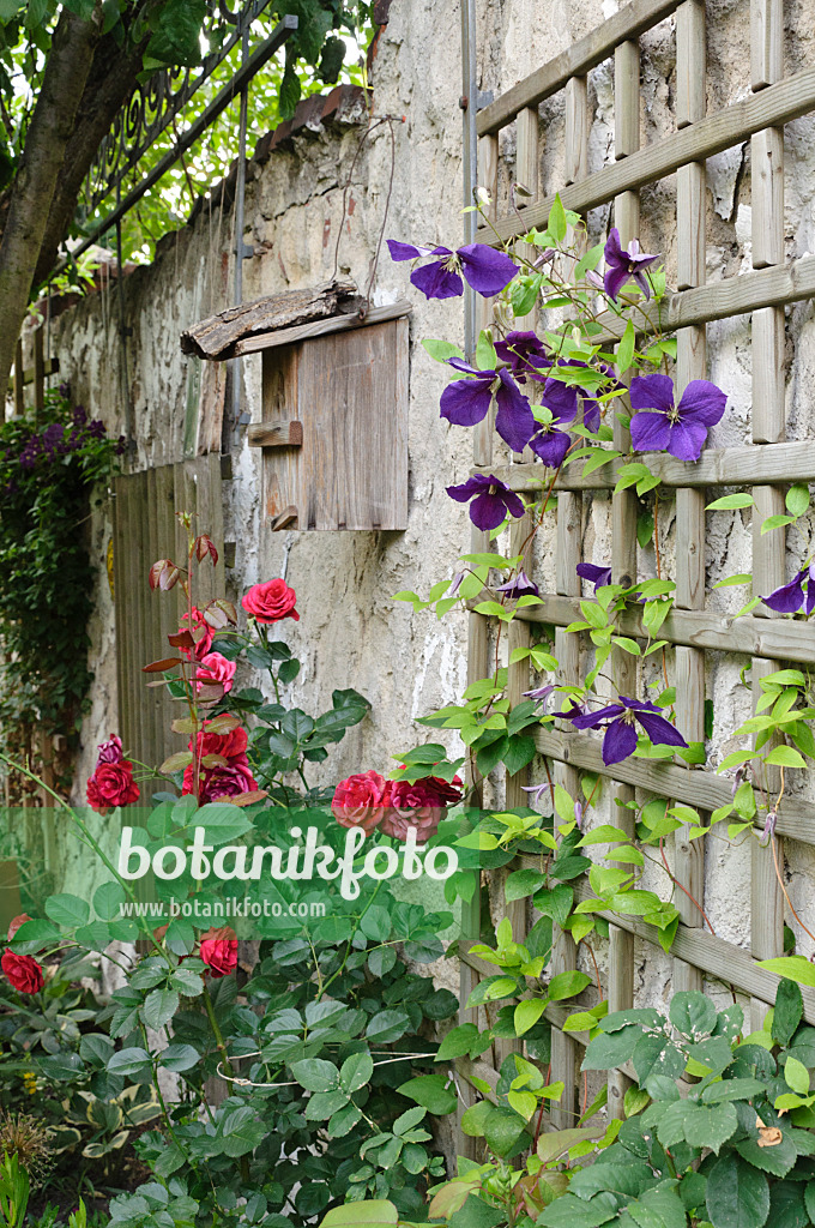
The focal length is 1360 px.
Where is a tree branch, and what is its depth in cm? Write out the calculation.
Pixel: (88, 139)
Opposite edges: (36, 284), (130, 43)
Apparent size = √((130 - 36)² + (284 - 43)²) = 259 px
Real size ≈ 59.1 cm
Distance from the camera = focal length × real size / apparent size = 1360 × 59.1 / 259 = 310.3 cm
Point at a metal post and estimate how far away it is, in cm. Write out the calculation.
Pixel: (240, 244)
Opposite edges: (236, 439), (247, 26)
Apparent size = √((247 - 236)² + (439 - 26)²) = 413 px
Real size ≈ 81.8 cm
Distance from the camera = focal length × real size / apparent size = 1360 × 81.8 / 413 = 269.4 cm
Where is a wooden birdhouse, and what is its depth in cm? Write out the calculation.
Pixel: (324, 405)
Opposite edges: (290, 293), (361, 528)
Apparent size = √((361 - 290)² + (528 - 293)²) = 245 px
Real size ≈ 39.7 cm
Distance from the camera = focal length × real size / apparent size = 1360 × 39.7 / 245 = 220.4 cm
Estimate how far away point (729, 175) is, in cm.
161.1
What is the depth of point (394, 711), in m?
2.268
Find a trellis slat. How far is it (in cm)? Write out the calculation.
Pixel: (622, 505)
Opposite edges: (622, 1117), (629, 41)
Apparent size = √((629 - 622)² + (1117 - 41)²) = 1076 px
Real size ≈ 135.3 cm
Distance from the camera = focal length × real size / apparent size = 1360 × 135.3 / 1076 = 171.0 cm
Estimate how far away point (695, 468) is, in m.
1.605
